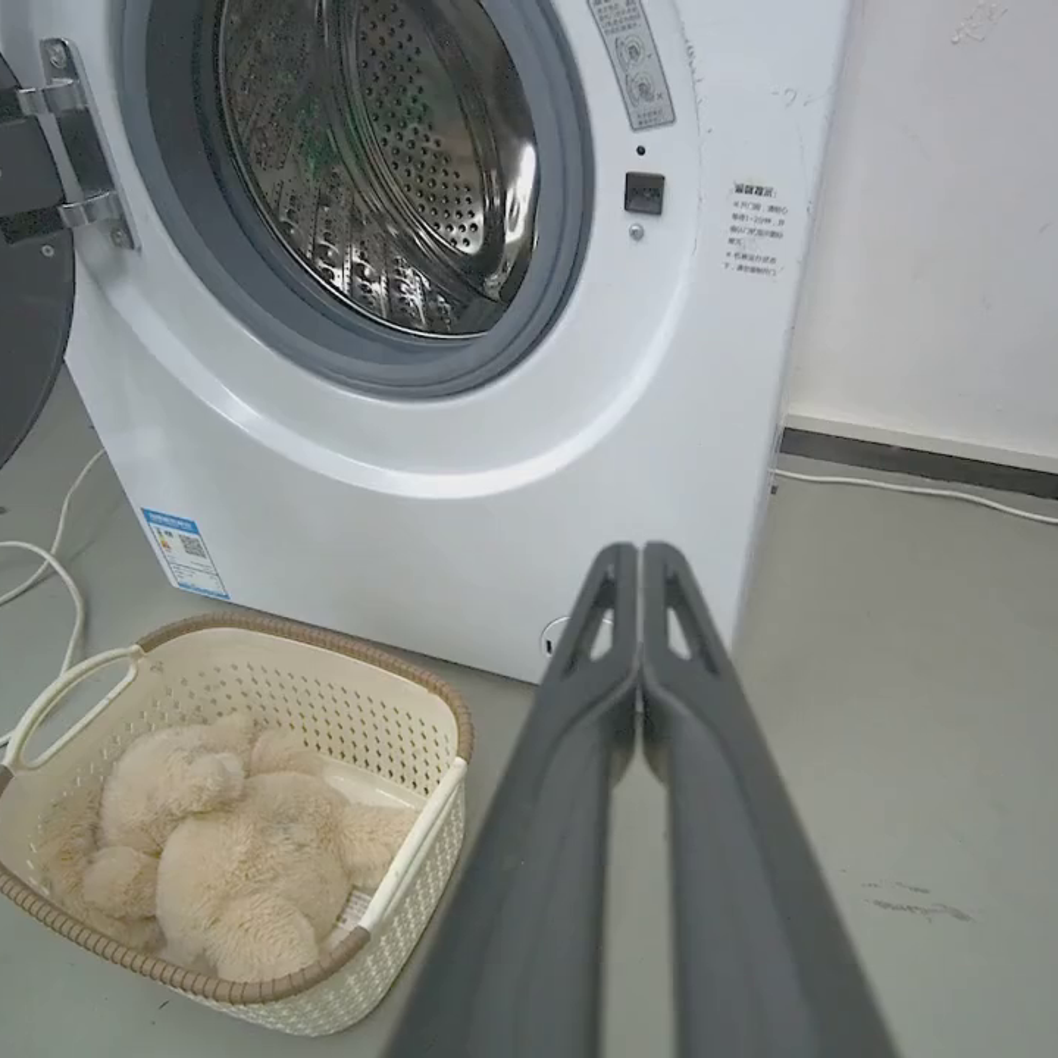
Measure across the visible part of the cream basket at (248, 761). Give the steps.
True size ≈ 25.5 cm
Edge pixels: (150, 978), (309, 627)
Size in pixels = sqrt((309 - 150)^2 + (978 - 627)^2) = 385 px
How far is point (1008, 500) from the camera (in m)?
0.989
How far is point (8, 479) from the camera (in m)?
0.984
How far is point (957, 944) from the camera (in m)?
0.547
